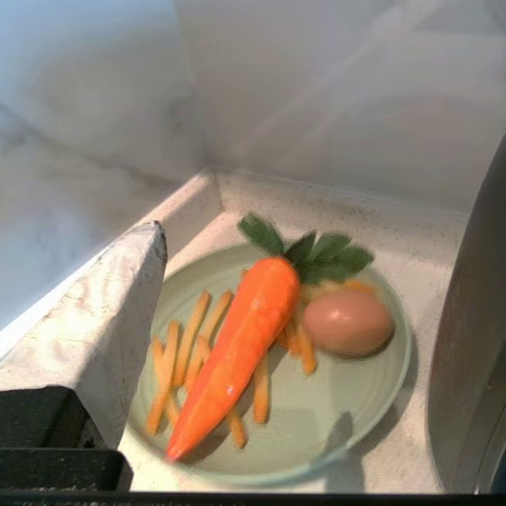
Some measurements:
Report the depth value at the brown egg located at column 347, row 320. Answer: Somewhere near 0.300 m.
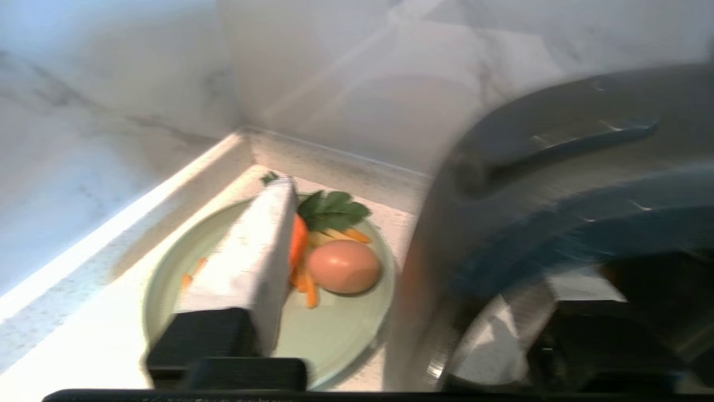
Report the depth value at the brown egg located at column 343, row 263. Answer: Somewhere near 0.295 m.
